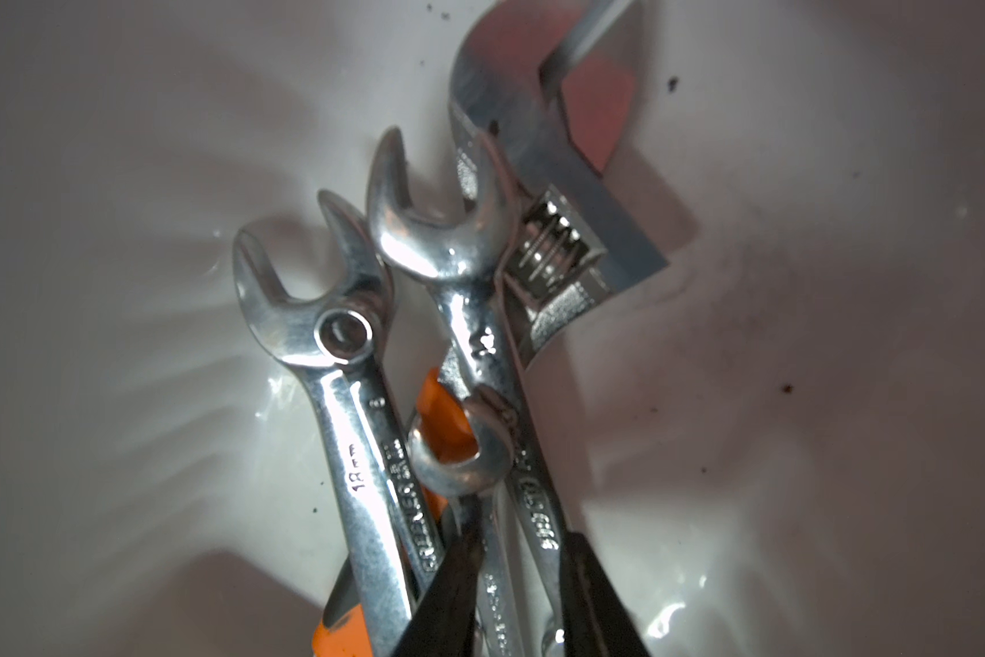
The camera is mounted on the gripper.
How far should the hand move laterally to line up with the adjustable wrench at (542, 149)? [centimeters]
=> Right 0.5 centimeters.
If we only count the gripper's forward direction, how far is the adjustable wrench at (542, 149) from the fingertips? [centimeters]
=> 2.2 centimeters.
For the hand to aim right at the adjustable wrench at (542, 149), up or down according to its camera?
=> Up.
